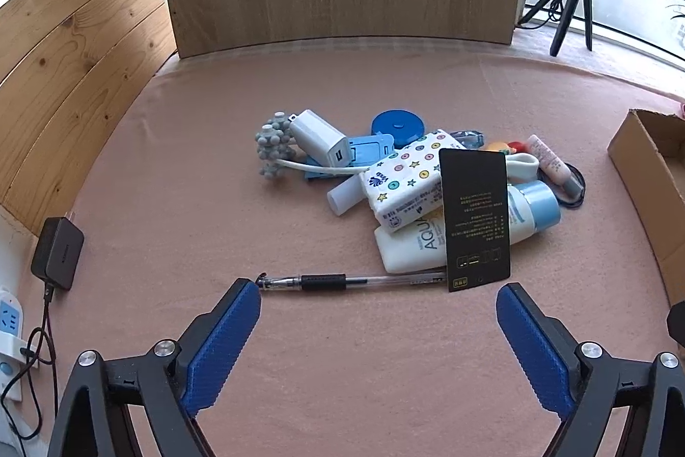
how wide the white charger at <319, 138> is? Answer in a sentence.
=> The estimated width of the white charger at <319, 138> is 2.9 centimeters.
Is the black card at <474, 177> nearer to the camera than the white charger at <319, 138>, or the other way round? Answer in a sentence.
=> The white charger at <319, 138> and the black card at <474, 177> differ in depth, and the closer of them is the black card.
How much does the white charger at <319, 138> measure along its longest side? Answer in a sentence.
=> The object referred to as the white charger at <319, 138> is roughly 6.2 centimeters long.
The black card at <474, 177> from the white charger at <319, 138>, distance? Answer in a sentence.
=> Measured point to point, the black card at <474, 177> and the white charger at <319, 138> are 11.6 centimeters apart.
